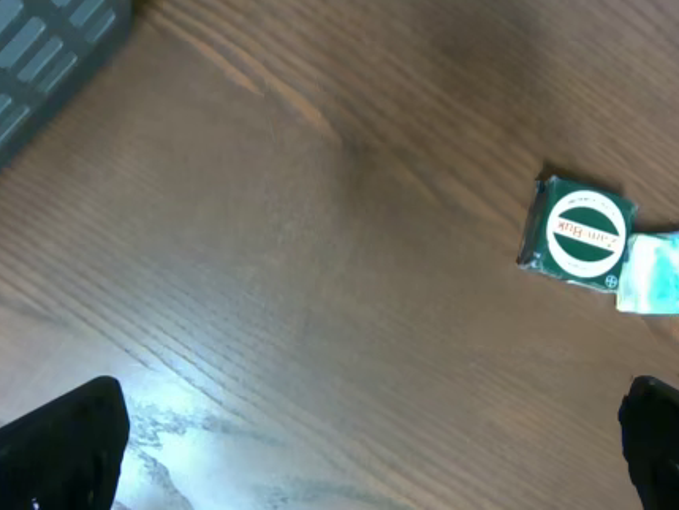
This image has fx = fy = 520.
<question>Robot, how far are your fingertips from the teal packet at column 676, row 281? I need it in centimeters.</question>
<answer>About 31.0 cm</answer>
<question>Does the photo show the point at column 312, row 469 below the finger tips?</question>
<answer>Yes</answer>
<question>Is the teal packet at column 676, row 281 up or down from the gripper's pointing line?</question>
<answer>Down</answer>
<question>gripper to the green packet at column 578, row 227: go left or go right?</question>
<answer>Right</answer>
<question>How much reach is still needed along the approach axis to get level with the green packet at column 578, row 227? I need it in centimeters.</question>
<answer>About 22.6 cm</answer>
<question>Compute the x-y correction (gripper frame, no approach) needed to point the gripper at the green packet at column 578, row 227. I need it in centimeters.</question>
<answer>Right 13.4 cm and down 7.4 cm</answer>
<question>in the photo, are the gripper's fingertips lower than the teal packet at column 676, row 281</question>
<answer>Yes</answer>
